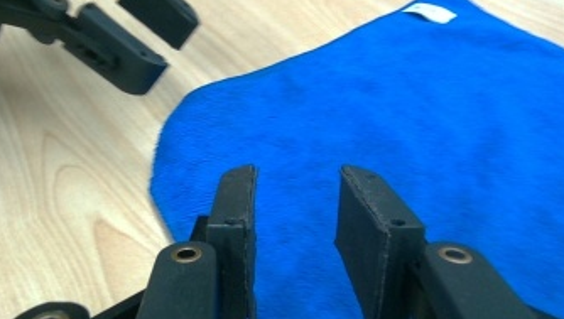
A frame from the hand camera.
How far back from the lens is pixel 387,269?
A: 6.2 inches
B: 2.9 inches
B
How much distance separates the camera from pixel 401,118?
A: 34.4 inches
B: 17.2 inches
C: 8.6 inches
C
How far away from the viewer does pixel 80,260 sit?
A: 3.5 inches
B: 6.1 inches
B
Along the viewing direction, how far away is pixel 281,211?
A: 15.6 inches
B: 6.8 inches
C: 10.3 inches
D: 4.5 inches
B
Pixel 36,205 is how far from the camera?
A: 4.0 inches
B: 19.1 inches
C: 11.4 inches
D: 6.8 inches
D
